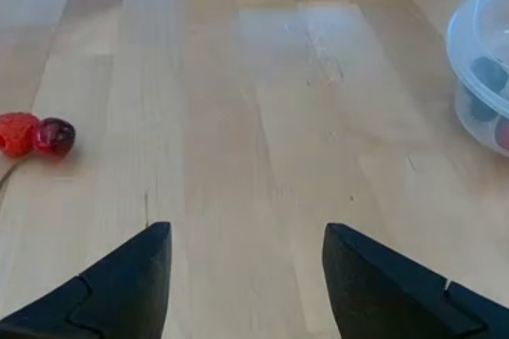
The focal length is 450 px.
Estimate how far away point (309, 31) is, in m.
0.325
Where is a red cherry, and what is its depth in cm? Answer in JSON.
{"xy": [54, 132], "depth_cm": 23.6}
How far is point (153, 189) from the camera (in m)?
0.228
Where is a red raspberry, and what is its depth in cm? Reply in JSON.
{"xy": [14, 126], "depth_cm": 23.8}
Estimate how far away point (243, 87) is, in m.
0.283
